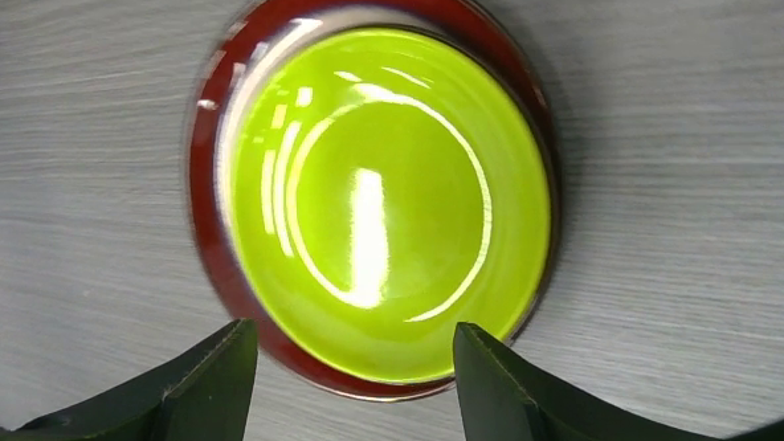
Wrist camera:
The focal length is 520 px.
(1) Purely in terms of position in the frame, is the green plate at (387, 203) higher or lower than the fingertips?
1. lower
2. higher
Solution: 2
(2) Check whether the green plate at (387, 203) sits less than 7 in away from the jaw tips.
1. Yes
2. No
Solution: 1
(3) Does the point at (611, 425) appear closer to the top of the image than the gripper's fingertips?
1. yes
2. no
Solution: 2
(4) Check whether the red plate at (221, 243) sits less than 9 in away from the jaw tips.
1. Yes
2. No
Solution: 1
